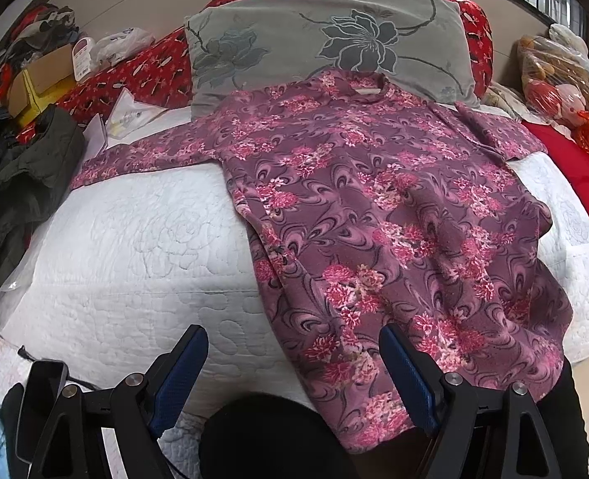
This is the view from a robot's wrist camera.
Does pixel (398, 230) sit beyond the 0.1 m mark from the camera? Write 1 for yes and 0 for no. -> 1
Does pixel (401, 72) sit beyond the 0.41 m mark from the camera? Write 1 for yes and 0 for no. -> 1
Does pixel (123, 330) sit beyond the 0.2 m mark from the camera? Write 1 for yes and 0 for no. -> 1
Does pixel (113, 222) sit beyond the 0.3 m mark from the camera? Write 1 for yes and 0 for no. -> 1
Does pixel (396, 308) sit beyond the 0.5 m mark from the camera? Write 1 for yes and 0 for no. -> 0
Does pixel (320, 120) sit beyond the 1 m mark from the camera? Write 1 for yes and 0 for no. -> 0
